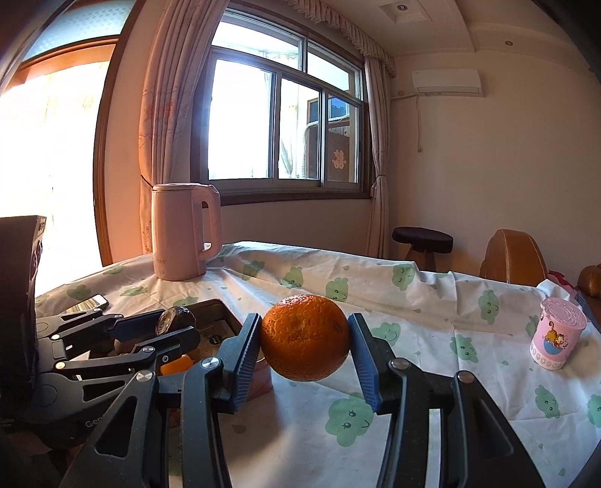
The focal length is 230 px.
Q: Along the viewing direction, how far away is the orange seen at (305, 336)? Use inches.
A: 3.8
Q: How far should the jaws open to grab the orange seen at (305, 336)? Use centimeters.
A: 4.2
